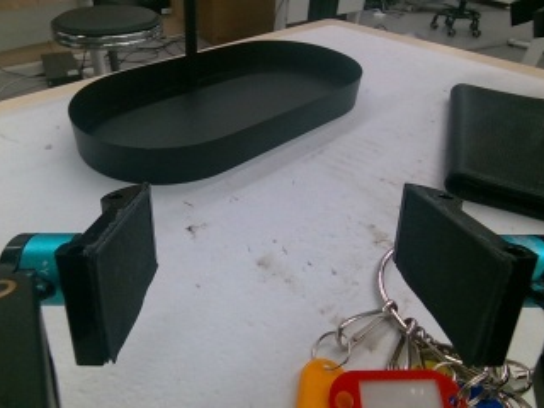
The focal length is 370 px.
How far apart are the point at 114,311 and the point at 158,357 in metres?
0.10

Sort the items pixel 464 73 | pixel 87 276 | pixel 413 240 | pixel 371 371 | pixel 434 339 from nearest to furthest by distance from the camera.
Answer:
1. pixel 87 276
2. pixel 413 240
3. pixel 371 371
4. pixel 434 339
5. pixel 464 73

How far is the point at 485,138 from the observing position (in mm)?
306

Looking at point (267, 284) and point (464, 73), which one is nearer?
point (267, 284)

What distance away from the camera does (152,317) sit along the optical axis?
17.4cm

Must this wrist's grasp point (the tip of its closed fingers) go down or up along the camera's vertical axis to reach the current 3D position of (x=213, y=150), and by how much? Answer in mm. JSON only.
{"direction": "up", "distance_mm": 44}

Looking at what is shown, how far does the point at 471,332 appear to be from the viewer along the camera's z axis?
80 mm

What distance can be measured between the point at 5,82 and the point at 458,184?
2.33m

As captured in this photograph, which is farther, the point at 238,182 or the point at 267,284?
the point at 238,182

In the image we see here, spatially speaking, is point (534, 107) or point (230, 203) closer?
point (230, 203)

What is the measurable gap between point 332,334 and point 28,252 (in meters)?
0.14

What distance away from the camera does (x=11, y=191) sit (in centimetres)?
23.8

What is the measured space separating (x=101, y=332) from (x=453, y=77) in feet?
1.64

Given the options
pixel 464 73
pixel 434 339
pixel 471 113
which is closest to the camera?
pixel 434 339

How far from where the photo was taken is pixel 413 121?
0.36 meters

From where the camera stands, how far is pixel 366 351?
171 mm

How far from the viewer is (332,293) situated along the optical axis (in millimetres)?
195

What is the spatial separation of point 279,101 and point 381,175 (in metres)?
0.14

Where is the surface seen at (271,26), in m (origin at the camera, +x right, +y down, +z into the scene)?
(-0.012, -1.299, 2.683)

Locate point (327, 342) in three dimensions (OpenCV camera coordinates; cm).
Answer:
(2.5, 6.4, 17.3)

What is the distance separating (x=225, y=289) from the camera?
0.19 meters

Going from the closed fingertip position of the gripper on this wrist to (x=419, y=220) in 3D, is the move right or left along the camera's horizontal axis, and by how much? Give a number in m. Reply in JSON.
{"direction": "right", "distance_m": 0.037}

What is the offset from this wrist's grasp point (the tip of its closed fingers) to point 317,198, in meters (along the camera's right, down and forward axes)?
(0.029, -0.010, 0.145)

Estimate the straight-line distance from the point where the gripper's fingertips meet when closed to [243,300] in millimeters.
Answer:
87

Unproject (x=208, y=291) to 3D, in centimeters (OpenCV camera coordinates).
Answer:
(-3.3, 4.5, 18.9)

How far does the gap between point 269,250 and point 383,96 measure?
269 mm

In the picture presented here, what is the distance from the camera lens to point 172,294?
18.5 cm
